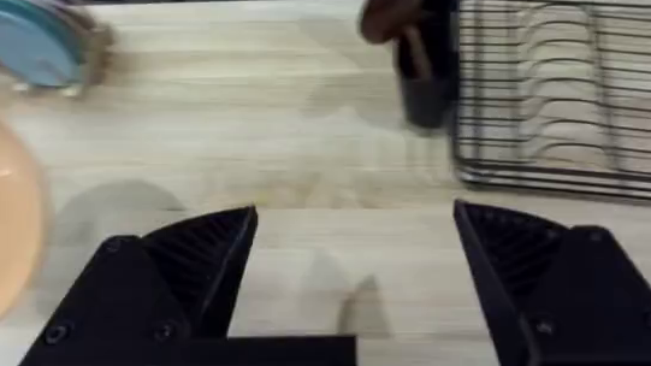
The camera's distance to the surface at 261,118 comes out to 55.5 cm.
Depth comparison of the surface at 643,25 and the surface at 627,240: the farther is the surface at 643,25.
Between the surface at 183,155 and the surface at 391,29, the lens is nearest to the surface at 391,29.
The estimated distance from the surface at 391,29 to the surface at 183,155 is 31.1 cm.
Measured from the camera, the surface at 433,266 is 46.2 cm away.
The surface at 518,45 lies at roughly 55.5 cm from the camera.
